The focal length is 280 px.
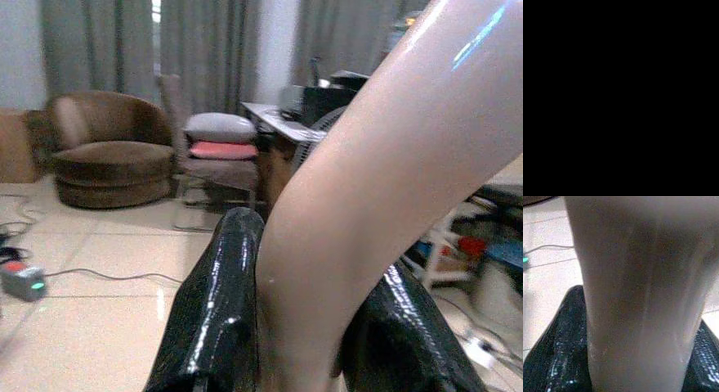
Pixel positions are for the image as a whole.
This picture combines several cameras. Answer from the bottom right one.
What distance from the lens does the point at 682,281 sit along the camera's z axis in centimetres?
6.0

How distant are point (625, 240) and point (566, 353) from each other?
27 mm

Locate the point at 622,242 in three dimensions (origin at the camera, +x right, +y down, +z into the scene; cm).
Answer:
(0.0, -1.1, 5.6)

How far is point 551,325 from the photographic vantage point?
69mm

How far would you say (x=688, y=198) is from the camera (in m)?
0.053

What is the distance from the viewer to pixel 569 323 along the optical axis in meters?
0.064

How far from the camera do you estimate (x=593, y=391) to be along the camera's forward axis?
2.36 inches

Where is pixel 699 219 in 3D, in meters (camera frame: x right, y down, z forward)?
(0.015, -0.015, 0.054)

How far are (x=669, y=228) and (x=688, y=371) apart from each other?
0.030 m

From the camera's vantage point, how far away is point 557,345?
0.060 metres

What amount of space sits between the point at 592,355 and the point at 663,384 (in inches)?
0.62

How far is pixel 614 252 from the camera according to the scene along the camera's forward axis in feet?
0.190

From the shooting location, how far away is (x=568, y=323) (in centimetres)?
6.4

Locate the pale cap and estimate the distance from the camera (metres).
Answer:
(663, 248), 0.056 metres
